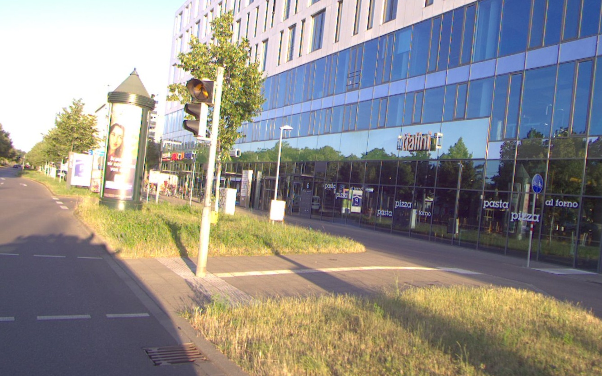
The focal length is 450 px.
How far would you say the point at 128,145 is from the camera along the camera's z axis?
17.1m

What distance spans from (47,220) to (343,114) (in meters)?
17.7

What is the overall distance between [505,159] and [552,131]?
208 centimetres

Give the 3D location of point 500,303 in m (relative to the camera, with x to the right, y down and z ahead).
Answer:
(3.32, 1.85, 7.22)

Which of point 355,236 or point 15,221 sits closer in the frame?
point 15,221

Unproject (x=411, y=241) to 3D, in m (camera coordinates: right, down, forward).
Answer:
(5.19, 2.41, 20.53)

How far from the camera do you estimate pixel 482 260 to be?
50.0ft

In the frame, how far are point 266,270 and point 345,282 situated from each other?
165 centimetres

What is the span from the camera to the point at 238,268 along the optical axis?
8699 mm

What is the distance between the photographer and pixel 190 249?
32.9 feet

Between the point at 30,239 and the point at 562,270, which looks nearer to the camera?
the point at 30,239

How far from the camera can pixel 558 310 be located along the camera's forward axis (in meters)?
7.07

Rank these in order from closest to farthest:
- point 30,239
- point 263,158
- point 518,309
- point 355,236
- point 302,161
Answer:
point 518,309 < point 30,239 < point 355,236 < point 302,161 < point 263,158

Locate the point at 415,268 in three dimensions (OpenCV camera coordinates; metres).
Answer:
(2.78, 1.87, 10.61)

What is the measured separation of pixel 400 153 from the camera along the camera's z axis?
23112mm

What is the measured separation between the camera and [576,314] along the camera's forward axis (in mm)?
7098

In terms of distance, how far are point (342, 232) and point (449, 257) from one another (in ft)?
27.1

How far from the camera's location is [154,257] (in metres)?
9.32

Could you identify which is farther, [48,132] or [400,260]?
[48,132]

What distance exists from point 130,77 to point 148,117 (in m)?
1.57

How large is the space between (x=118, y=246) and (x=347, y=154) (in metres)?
18.7

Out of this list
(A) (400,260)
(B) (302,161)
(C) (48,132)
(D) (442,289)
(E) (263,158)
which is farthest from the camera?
(C) (48,132)

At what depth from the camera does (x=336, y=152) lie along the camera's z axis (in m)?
28.0
